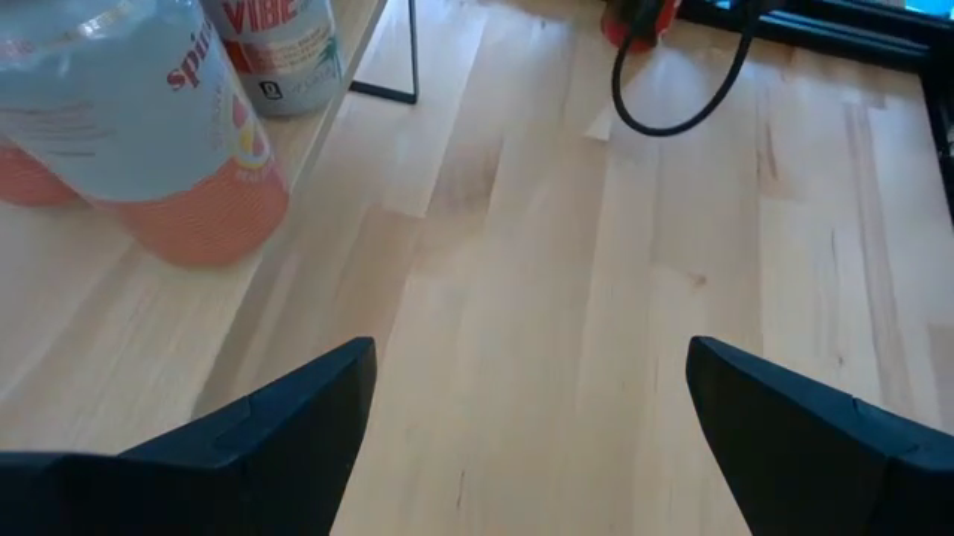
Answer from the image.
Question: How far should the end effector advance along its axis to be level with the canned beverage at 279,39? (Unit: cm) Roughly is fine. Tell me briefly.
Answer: The approach depth from the fingertips to the canned beverage at 279,39 is about 12 cm.

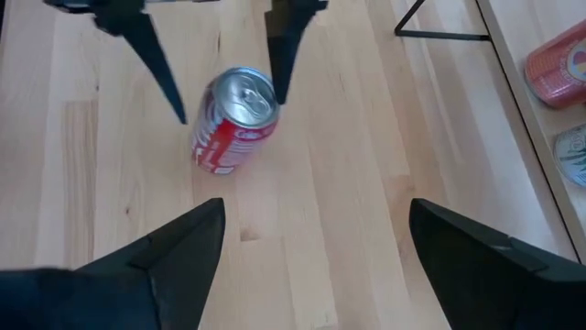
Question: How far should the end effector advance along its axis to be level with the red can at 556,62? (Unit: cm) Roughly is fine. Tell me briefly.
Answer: The approach depth from the fingertips to the red can at 556,62 is about 18 cm.

